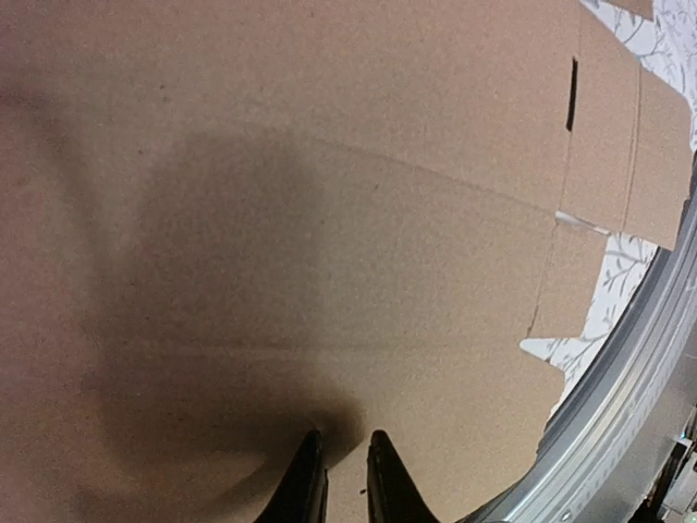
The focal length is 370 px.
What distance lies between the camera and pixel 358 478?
10.3 cm

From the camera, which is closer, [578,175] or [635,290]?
[578,175]

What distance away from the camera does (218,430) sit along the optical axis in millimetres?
82

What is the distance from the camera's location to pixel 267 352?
0.083 m

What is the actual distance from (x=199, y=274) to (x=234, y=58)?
4.6 cm

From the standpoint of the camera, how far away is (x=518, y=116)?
102 mm

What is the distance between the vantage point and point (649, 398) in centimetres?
22.4

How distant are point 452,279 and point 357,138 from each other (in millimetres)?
47

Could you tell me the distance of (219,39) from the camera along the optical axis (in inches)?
2.61

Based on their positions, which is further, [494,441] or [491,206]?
[494,441]

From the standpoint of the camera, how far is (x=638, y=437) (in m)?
0.238

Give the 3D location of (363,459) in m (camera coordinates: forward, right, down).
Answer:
(0.102, 0.005, 0.062)

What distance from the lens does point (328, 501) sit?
0.100 metres

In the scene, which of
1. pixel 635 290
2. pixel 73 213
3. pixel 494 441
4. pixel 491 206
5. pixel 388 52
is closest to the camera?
pixel 73 213

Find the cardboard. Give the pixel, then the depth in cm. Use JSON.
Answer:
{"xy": [328, 218], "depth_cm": 8.4}

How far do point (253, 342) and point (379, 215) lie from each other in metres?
0.042

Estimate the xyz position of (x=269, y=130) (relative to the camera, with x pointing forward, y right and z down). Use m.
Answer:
(0.074, -0.016, -0.026)
